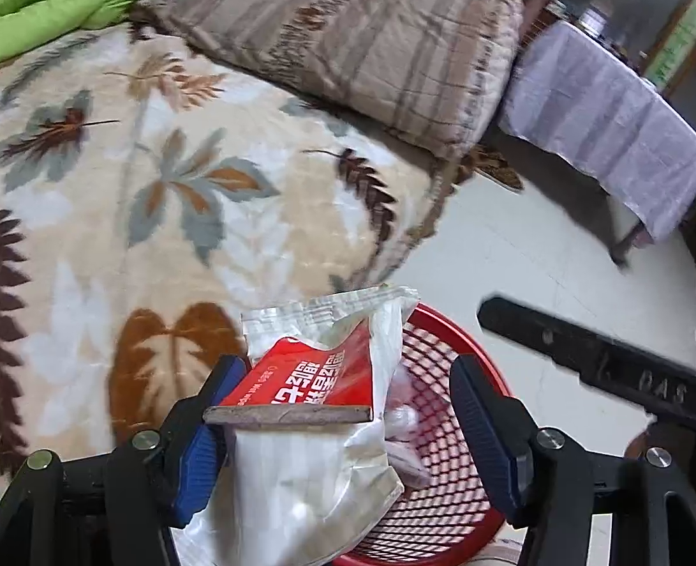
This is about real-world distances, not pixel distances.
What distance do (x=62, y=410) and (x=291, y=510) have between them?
0.163 metres

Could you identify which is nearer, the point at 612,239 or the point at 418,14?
the point at 418,14

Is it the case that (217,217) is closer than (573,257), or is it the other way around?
(217,217)

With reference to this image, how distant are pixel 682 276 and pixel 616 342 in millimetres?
2894

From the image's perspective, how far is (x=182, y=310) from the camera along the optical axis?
0.798 feet

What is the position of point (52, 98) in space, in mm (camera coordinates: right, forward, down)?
(-336, 313, -201)

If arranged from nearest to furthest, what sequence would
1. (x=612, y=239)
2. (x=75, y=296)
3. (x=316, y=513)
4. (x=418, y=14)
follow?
(x=316, y=513), (x=75, y=296), (x=418, y=14), (x=612, y=239)

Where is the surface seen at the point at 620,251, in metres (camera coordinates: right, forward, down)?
(1.363, 1.619, -0.137)

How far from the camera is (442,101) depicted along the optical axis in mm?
428

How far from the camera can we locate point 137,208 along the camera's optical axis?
0.269 meters

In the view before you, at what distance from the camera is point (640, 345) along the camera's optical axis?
4.181 ft

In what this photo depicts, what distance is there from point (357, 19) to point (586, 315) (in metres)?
1.250

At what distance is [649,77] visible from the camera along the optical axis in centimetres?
196.8

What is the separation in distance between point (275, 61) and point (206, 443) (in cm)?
50.6

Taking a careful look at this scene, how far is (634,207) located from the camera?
146.7 centimetres

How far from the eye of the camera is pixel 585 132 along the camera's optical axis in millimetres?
1439

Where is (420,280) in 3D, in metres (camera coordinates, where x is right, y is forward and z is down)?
(0.187, 1.011, -0.007)

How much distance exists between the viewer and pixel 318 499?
0.327 ft

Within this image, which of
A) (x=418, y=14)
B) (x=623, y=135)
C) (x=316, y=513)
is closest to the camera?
(x=316, y=513)

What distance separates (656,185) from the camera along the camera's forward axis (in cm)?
134.7

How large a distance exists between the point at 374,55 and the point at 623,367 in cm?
46.0

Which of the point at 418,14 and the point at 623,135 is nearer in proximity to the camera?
the point at 418,14
